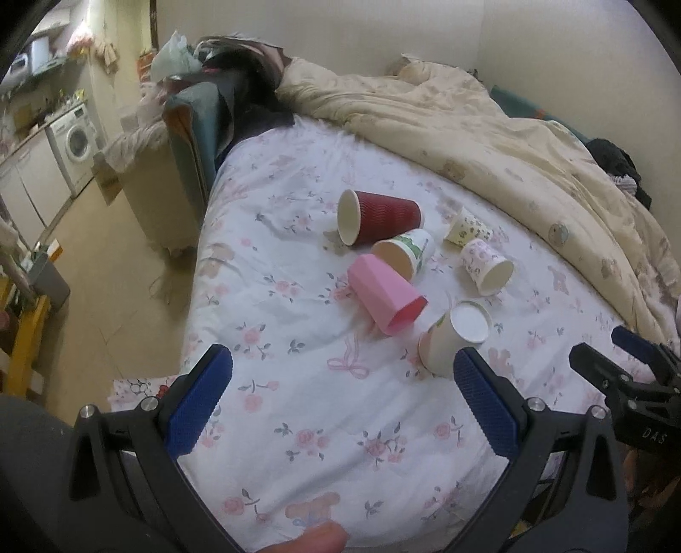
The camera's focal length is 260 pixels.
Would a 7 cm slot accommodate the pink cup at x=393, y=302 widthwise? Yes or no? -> Yes
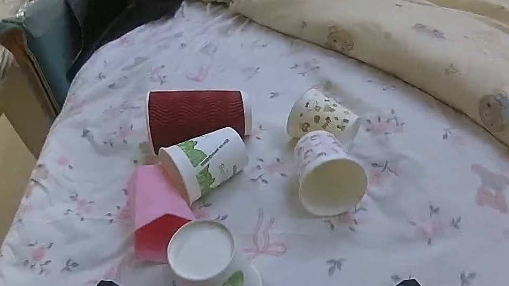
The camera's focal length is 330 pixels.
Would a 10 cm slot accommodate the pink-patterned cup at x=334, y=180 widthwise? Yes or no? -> Yes
